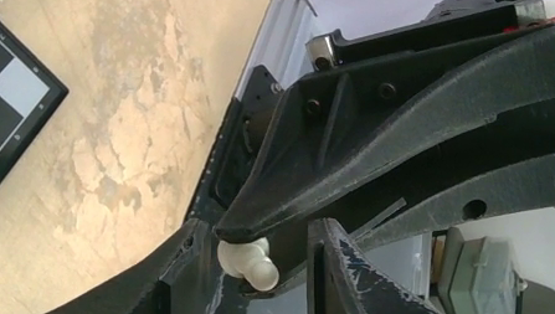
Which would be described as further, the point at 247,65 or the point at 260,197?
the point at 247,65

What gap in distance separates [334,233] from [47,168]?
339 mm

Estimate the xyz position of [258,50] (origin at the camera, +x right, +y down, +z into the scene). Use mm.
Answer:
(-23, -137, 682)

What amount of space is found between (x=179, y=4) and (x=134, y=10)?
69 millimetres

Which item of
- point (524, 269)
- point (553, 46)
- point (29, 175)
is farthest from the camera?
point (524, 269)

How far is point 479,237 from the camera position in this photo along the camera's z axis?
2.491m

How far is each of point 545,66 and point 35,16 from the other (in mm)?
390

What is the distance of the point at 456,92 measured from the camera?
0.543ft

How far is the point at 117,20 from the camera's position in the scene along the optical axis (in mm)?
497

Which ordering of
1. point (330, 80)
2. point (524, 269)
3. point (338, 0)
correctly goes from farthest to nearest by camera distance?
point (524, 269) → point (338, 0) → point (330, 80)

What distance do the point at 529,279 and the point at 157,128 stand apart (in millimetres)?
2439

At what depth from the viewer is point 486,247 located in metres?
2.371

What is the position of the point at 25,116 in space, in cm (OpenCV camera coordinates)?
(-18.0, -3.0, 38.6)

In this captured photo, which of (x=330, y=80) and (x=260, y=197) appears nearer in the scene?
(x=260, y=197)

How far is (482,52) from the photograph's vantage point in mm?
174

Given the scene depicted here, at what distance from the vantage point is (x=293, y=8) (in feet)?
2.557

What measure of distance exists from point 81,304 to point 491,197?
5.49 inches

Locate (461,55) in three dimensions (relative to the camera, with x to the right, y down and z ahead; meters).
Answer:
(0.062, -0.034, 0.178)

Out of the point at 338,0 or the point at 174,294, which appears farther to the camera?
the point at 338,0

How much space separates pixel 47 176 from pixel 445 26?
0.325m

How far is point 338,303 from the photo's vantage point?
87 mm

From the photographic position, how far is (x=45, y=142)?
413 millimetres

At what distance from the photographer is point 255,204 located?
0.161m
